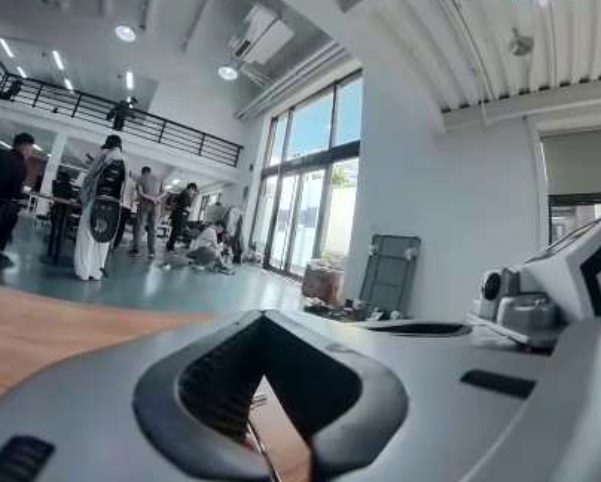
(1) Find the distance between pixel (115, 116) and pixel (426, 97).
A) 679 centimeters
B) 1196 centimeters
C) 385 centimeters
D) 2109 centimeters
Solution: A
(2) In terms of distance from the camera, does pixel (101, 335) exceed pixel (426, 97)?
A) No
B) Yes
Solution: A
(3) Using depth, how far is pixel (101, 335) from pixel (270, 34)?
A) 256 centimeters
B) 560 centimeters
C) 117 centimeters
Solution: B
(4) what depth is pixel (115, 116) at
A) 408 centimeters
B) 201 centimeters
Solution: A
